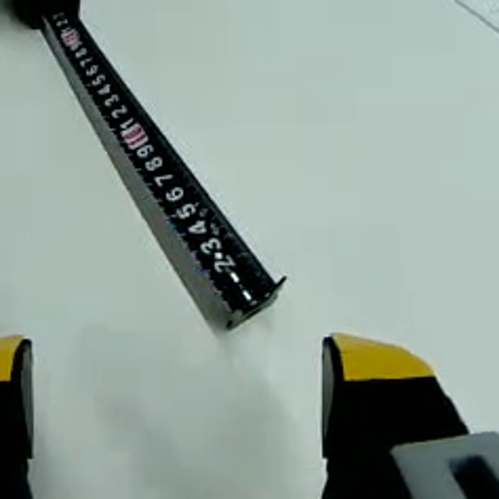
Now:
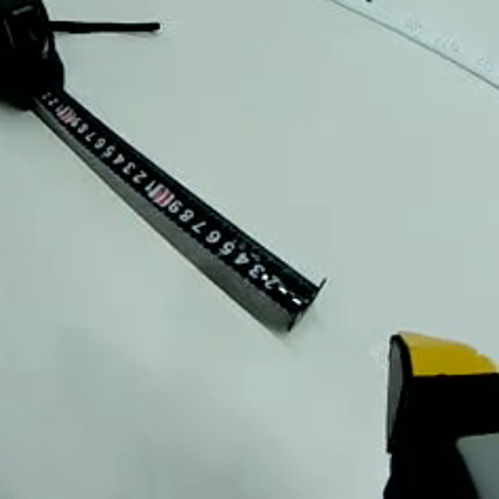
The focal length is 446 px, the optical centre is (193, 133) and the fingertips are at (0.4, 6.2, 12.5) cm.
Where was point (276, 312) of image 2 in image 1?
[218, 304]
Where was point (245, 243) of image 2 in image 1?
[208, 209]
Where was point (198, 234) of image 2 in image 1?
[159, 188]
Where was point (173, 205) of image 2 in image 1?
[143, 149]
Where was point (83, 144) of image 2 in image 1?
[75, 69]
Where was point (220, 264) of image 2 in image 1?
[170, 227]
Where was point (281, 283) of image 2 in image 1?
[234, 267]
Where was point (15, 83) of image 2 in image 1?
out of view
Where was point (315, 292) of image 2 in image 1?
[271, 291]
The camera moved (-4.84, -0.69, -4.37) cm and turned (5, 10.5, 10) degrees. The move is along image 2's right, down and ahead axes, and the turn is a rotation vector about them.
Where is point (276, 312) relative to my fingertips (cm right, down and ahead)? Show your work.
Same point in image 1: (218, 304)
Lens distortion: large, but it has little effect on this depth
Corrected for the turn = (218, 304) rotated by (-5, -10.5, -10) degrees = (170, 350)
Shift in x = 170 - 276 = -106 px
Pixels from centre = 170 - 193 = -23 px
Depth = (focal length * move right - pixels from centre * move ahead) / shift = (446 * (-4.84) - (-23) * (-4.37)) / (-106) = (-2158.64 - 100.51) / (-106) = -2259.15 / (-106) = 21.3 cm
Right of the camera: about 4.3 cm
Down from the camera: about 9.2 cm
Offset = (right, down, depth) - fingertips = (4.3, 9.2, 21.3) - (0.4, 6.2, 12.5) = (3.9, 3.0, 8.8) cm
If I closed now, would that point be between the fingertips? no
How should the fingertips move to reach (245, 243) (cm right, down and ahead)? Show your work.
Same point in image 1: (208, 209)
Lens distortion: small
Corrected for the turn = (208, 209) rotated by (-5, -10.5, -10) degrees = (143, 254)
Shift in x = 143 - 245 = -102 px
Pixels from centre = 143 - 193 = -50 px
Depth = (focal length * move right - pixels from centre * move ahead) / shift = (446 * (-4.84) - (-50) * (-4.37)) / (-102) = (-2158.64 - 218.5) / (-102) = -2377.14 / (-102) = 23.3 cm
Right of the camera: about 2.8 cm
Down from the camera: about 5.9 cm
Offset = (right, down, depth) - fingertips = (2.8, 5.9, 23.3) - (0.4, 6.2, 12.5) = (2.4, -0.3, 10.8) cm
If I closed now, would that point be between the fingertips? no
